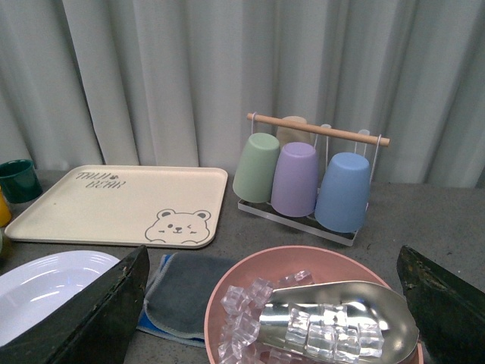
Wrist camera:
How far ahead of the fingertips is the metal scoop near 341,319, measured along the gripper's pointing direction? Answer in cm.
The metal scoop near 341,319 lies ahead of the gripper tips, along the gripper axis, by 11.5 centimetres.
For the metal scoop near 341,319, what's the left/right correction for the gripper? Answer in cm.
Seen from the wrist camera, the metal scoop near 341,319 is offset from the fingertips by 8.9 centimetres to the right.
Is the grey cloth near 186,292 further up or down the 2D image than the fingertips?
The grey cloth near 186,292 is further down in the 2D image.
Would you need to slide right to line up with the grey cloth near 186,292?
no
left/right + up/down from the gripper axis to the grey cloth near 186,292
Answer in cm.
The alignment correction needed for the grey cloth near 186,292 in the gripper's frame is 8.7 centimetres to the left and 26.7 centimetres down.
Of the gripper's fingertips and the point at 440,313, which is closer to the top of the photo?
The gripper's fingertips are nearer the top of the photo than the point at 440,313.
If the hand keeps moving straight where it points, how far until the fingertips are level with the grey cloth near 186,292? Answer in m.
To be level with the grey cloth near 186,292, the gripper must still advance 0.211 metres.
